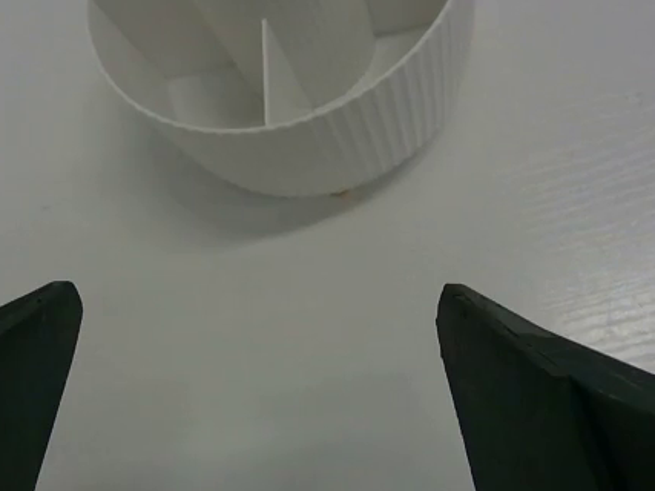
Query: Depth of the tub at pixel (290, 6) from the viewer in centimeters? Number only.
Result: 21.7
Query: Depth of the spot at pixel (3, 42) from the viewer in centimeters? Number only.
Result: 35.1
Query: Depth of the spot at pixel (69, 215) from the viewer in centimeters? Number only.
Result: 30.6
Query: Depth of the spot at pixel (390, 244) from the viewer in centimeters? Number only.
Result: 26.4
